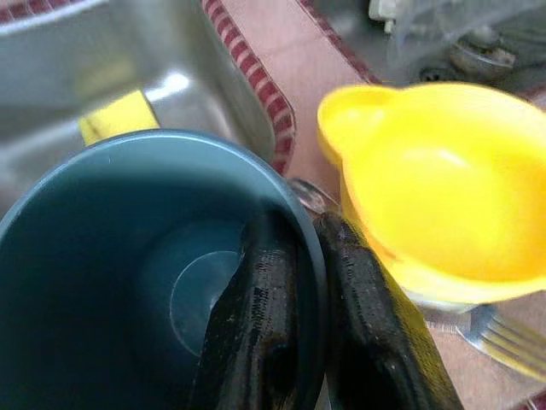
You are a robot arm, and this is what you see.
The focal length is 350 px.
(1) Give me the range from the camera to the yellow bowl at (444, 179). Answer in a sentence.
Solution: The range from the camera to the yellow bowl at (444, 179) is 19.5 centimetres.
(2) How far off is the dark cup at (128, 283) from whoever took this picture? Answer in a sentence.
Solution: Relative to the camera, the dark cup at (128, 283) sits at a depth of 10.9 centimetres.
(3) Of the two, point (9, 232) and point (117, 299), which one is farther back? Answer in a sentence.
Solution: Of the pair point (9, 232) and point (117, 299), the one farther out is point (117, 299).
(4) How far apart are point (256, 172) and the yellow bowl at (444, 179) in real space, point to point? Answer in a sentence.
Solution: The straight-line distance between point (256, 172) and the yellow bowl at (444, 179) is 16.2 centimetres.
